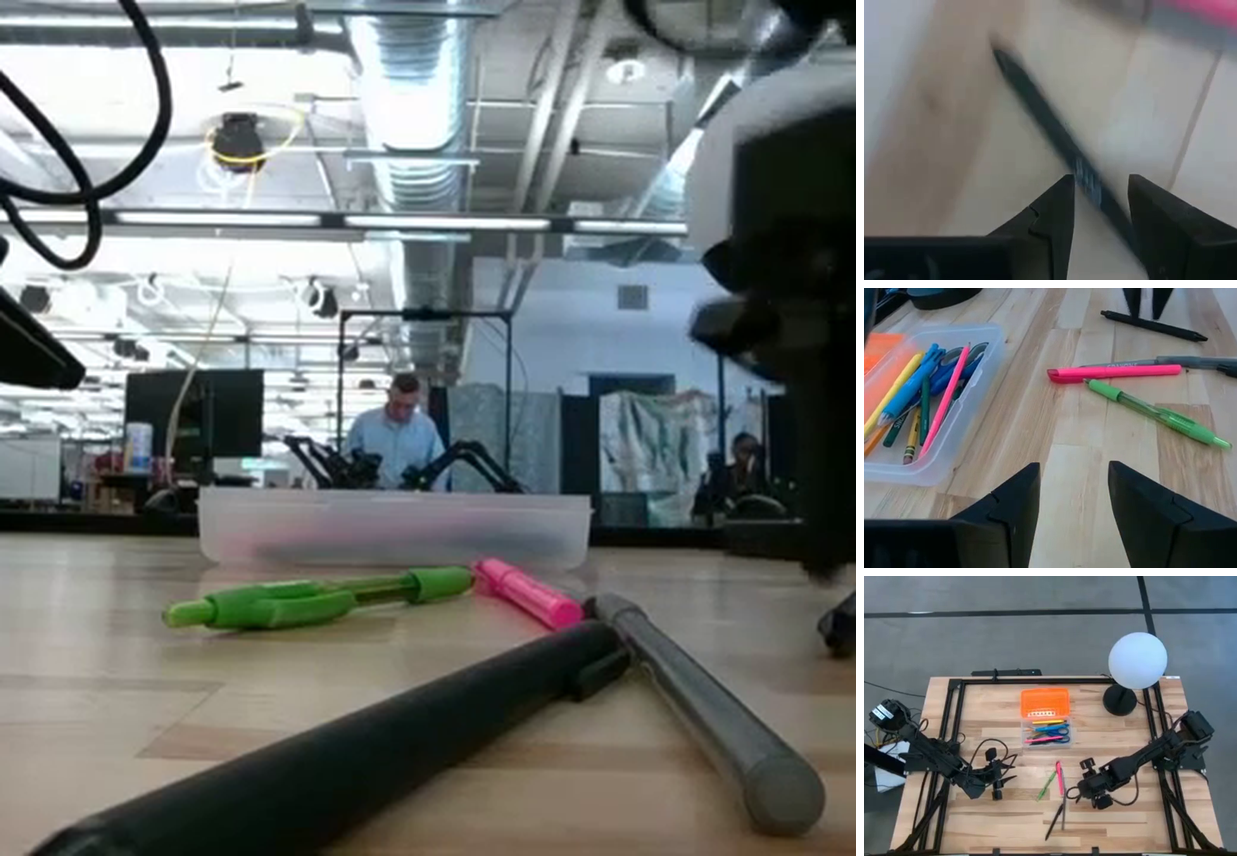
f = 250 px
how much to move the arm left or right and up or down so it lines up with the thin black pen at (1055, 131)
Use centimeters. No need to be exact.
2 centimetres left / 2 centimetres up
